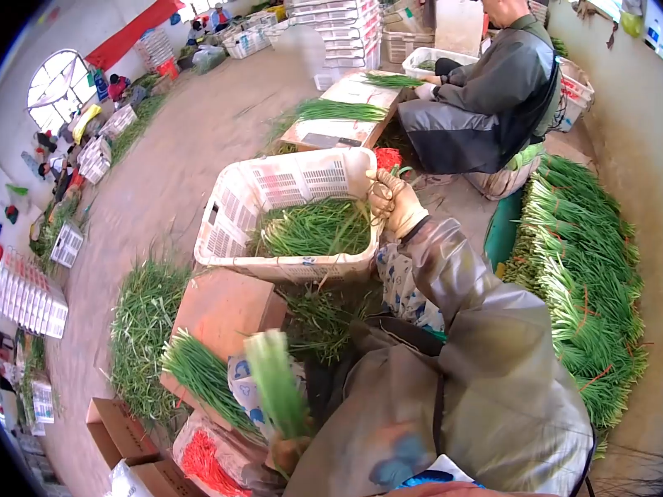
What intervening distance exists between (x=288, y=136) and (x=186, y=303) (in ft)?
2.869

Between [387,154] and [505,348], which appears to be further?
[387,154]

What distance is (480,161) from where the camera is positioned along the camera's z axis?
860 millimetres

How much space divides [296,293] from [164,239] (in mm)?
1107

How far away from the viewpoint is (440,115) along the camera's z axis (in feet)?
2.571

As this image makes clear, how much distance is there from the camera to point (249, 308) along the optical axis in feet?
2.536

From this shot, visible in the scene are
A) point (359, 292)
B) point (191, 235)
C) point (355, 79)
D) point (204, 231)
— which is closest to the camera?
point (204, 231)

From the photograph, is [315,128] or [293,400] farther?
[315,128]

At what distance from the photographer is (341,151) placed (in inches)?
37.32

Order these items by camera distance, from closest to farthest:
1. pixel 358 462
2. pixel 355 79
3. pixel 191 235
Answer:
pixel 358 462 → pixel 355 79 → pixel 191 235

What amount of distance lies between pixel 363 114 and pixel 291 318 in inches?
38.00

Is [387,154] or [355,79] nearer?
[387,154]

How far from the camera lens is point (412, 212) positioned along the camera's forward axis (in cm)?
38.7

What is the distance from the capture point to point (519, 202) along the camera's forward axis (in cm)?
106.9

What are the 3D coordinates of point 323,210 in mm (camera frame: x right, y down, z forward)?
(-36, -176, 1178)

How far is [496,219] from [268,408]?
1.218m

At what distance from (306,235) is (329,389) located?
0.671m

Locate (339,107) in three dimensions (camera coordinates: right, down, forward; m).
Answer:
(0.029, -0.678, 1.090)

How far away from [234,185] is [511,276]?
1308 mm

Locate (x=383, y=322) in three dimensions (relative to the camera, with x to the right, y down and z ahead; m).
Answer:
(0.129, 0.187, 0.617)

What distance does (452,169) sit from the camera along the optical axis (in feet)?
3.185

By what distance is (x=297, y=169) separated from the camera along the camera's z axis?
41.87 inches

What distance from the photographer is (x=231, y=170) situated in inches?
42.40
